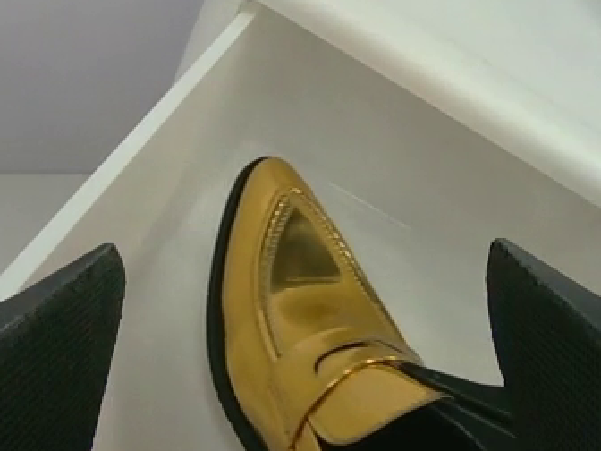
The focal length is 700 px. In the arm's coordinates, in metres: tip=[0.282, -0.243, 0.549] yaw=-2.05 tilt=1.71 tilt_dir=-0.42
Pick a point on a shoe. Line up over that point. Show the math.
Shoe: at (365, 448)
Spot straight below the gripper: (204, 399)
Offset right in the image ≈ 0.080 m
Offset up in the image ≈ 0.028 m (as if seen from straight overhead; perspective puts the point's pixel below the landing spot)
Image right, in the arm's axes = (cos(yaw), sin(yaw)) = (cos(-2.05), sin(-2.05)) = (-0.461, -0.887)
Image up, in the arm's axes = (-sin(yaw), cos(yaw)) = (0.887, -0.461)
Move = offset right × image right + offset up × image up = 0.080 × (-0.461, -0.887) + 0.028 × (0.887, -0.461) = (-0.012, -0.084) m
New position = tip + move = (0.282, -0.243) + (-0.012, -0.084) = (0.270, -0.327) m
Distance to move = √((-0.012)² + (-0.084)²) = 0.085 m
Already lined up (within 0.02 m)? 0.085 ≥ 0.02, so no
